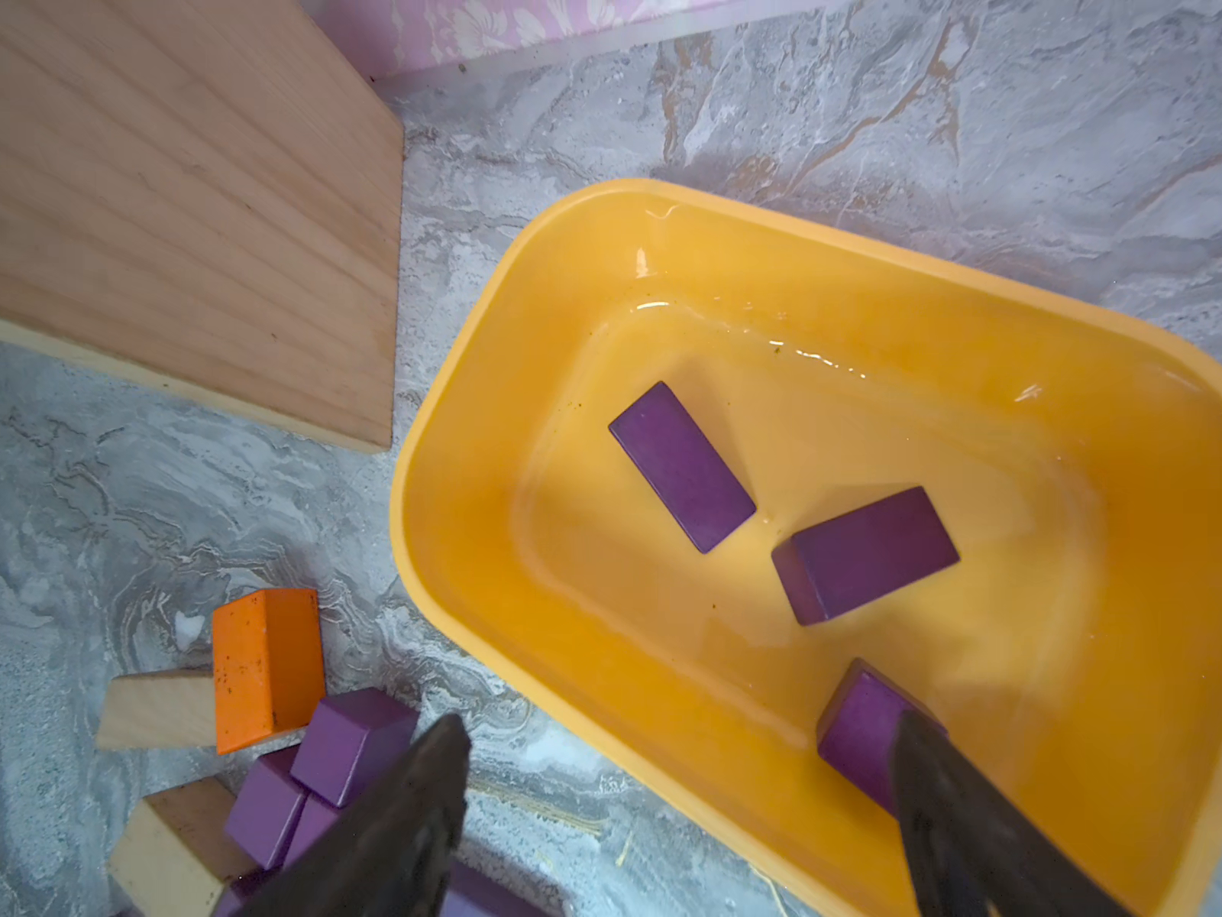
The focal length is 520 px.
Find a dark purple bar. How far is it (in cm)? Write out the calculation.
Pixel: (865, 708)
Endpoints: (845, 776), (907, 694)
Size in pixels = √((907 - 845)² + (776 - 694)²) = 103 px
Physical size ≈ 3.1 cm
Depth = focal length · physical size / size in pixels = 520 · 3.1 / 103 = 15.7 cm
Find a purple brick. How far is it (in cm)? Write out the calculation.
Pixel: (672, 453)
Endpoints: (634, 402), (730, 532)
Size in pixels = √((730 - 634)² + (532 - 402)²) = 162 px
Physical size ≈ 6.3 cm
Depth = focal length · physical size / size in pixels = 520 · 6.3 / 162 = 20.2 cm
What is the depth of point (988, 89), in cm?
23.7
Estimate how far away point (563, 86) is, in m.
0.302
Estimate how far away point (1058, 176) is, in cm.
22.0
